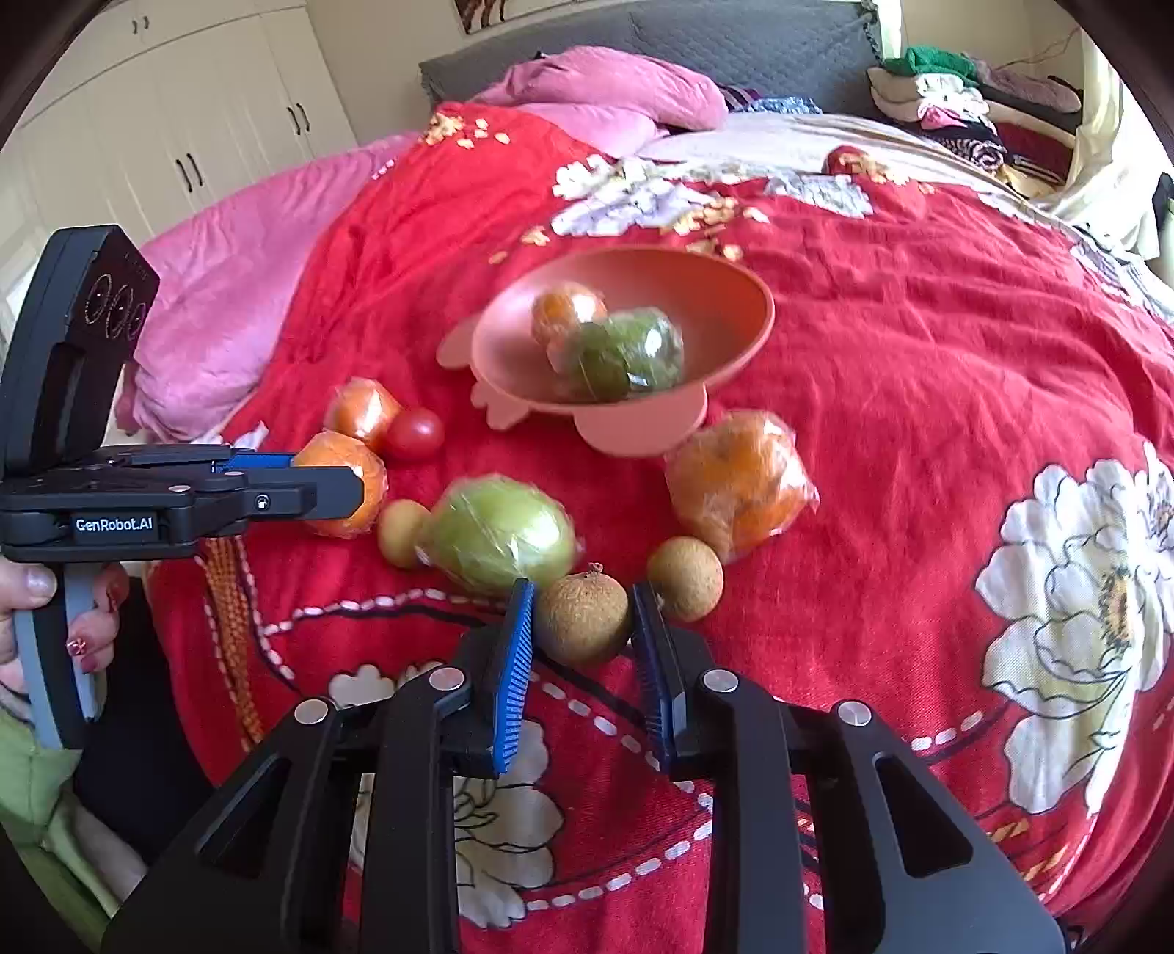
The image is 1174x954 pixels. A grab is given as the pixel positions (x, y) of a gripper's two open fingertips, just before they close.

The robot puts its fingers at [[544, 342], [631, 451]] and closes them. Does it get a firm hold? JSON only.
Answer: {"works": false, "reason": "slips"}

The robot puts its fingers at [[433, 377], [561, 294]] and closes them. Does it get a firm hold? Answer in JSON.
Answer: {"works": false, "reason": "slips"}

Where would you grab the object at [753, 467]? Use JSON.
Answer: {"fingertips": [[564, 449], [690, 344]]}

